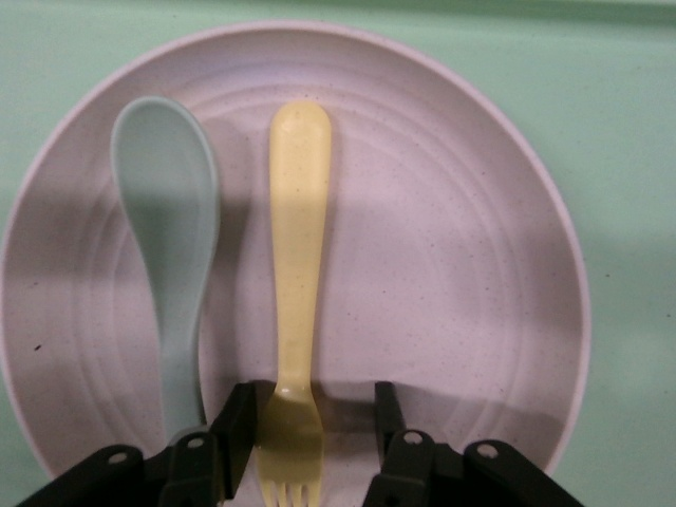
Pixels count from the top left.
The round beige-pink plate at pixel (454, 264) is at a depth of 15cm.
Between the surface at (507, 477) and the pale-yellow fork at pixel (299, 264), the lens is nearest to the surface at (507, 477).
Measured from the camera, the teal spoon at pixel (169, 231) is 14cm away.
Measured from the camera, the surface at (209, 216) is 14cm away.
From the surface at (301, 260) to the round beige-pink plate at pixel (454, 264) it is 6cm.
The distance between the camera and the surface at (216, 454) comes out to 11cm.
Seen from the camera, the surface at (301, 260) lies at a depth of 14cm.
